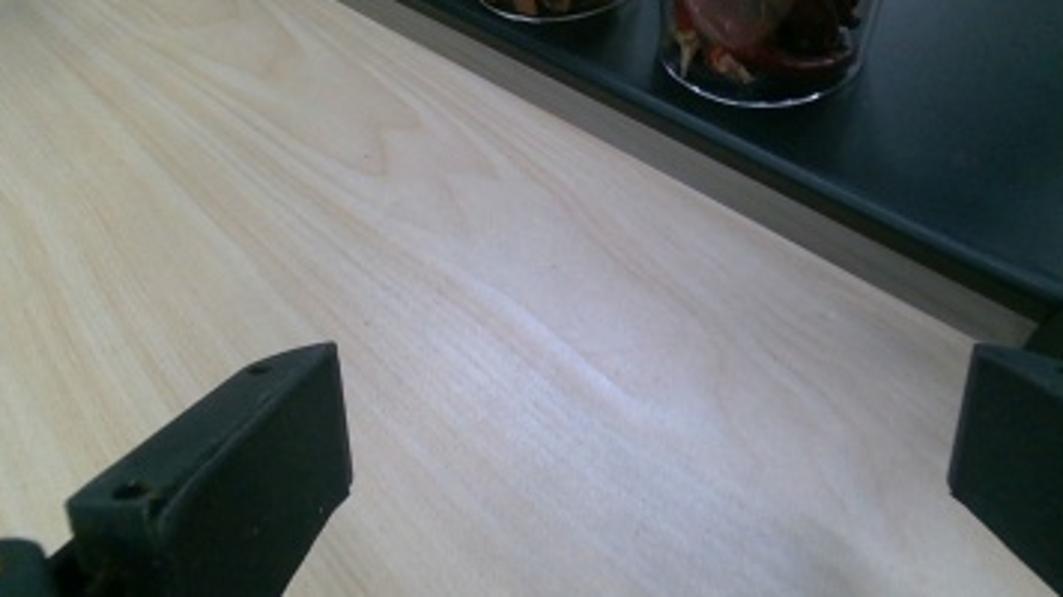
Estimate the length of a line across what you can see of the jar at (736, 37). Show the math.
True size ≈ 5.6 cm
Edge pixels: (664, 37), (864, 37)
Size in the image = 864 − 664 = 200 px
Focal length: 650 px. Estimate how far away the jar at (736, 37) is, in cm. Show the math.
Depth = focal length × true size / size in the image = 650 × 5.6 / 200 = 18.2 cm
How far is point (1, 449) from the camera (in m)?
0.16
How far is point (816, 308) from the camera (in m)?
0.16
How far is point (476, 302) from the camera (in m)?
0.17
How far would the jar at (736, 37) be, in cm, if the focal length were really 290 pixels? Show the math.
Depth = focal length × true size / size in the image = 290 × 5.6 / 200 = 8.1 cm
